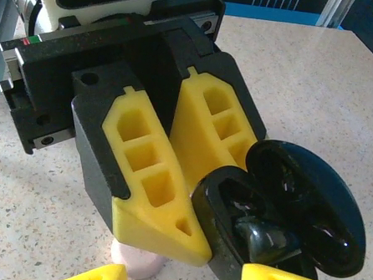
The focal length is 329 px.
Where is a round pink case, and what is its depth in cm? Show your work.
Pixel: (136, 260)
Edge pixels: (110, 253), (159, 271)
Apparent size = √((159 - 110)² + (271 - 253)²) = 52 px
True size ≈ 4.6 cm
Distance = focal length · true size / apparent size = 329 · 4.6 / 52 = 29.1 cm
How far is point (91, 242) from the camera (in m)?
0.302
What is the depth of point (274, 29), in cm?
68.0
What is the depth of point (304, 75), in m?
0.582
